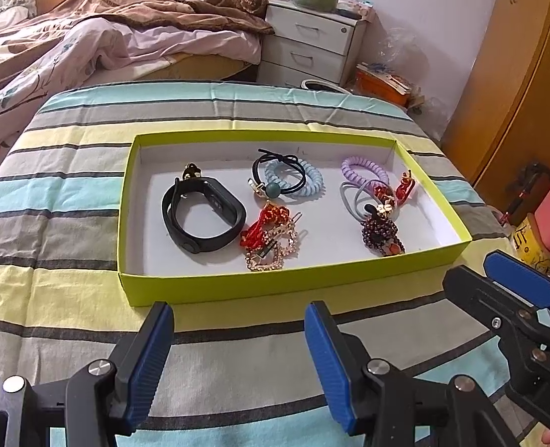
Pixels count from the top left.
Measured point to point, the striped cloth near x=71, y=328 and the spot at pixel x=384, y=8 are 178cm apart.
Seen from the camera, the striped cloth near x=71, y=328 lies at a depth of 15cm.
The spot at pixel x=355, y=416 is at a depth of 6cm.
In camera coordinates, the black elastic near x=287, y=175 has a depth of 28cm.
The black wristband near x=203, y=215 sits 23cm from the camera.
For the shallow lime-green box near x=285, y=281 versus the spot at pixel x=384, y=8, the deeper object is the spot at pixel x=384, y=8.
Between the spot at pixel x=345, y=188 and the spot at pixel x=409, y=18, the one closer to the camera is the spot at pixel x=345, y=188.
